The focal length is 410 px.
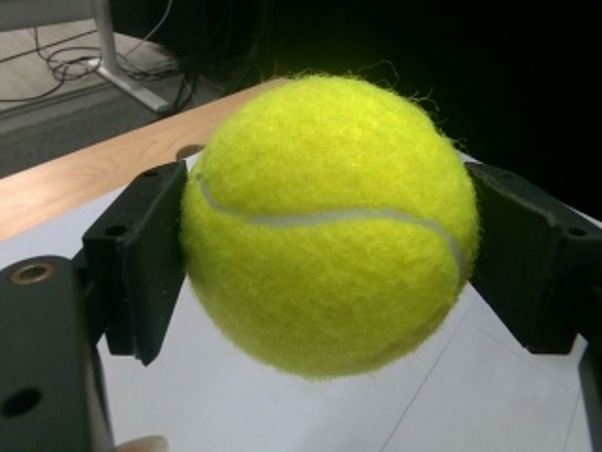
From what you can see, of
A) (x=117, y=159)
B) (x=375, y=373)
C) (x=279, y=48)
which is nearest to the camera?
(x=375, y=373)

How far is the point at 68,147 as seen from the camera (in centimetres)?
148.3

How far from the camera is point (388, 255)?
0.08 m

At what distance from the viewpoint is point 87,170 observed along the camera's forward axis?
0.42 m

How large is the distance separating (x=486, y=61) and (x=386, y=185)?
1067mm

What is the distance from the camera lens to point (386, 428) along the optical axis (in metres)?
0.26

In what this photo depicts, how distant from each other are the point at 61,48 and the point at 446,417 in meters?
2.43

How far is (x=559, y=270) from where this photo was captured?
0.08m

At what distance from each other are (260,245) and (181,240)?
0.03 metres

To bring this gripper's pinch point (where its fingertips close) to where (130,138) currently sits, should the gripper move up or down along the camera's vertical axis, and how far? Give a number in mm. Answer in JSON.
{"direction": "up", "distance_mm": 97}

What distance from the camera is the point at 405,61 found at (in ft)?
3.87

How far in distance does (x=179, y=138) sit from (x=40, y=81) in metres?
1.73

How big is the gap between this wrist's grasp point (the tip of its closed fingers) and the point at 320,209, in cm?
3.1

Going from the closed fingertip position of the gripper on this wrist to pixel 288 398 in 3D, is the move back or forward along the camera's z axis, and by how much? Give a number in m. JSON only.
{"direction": "forward", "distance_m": 0.152}

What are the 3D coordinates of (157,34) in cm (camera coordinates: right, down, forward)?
(-65.8, -87.4, 185.2)

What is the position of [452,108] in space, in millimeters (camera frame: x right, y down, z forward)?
(407, -316, 1100)

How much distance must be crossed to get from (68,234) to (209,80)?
1856mm

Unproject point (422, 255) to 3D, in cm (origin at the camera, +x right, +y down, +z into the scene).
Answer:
(2.3, 0.6, 7.9)

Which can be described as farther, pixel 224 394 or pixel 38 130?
pixel 38 130

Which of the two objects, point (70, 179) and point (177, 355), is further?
point (70, 179)

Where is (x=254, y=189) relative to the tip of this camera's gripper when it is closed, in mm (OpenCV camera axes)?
(-13, -3, -27)

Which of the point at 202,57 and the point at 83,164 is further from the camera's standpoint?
the point at 202,57

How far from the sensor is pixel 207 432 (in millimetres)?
237

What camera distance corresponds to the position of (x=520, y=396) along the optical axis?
0.957 feet

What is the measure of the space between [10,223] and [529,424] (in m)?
0.44

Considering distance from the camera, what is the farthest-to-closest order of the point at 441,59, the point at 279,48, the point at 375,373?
the point at 279,48, the point at 441,59, the point at 375,373

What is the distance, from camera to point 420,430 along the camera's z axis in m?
0.26
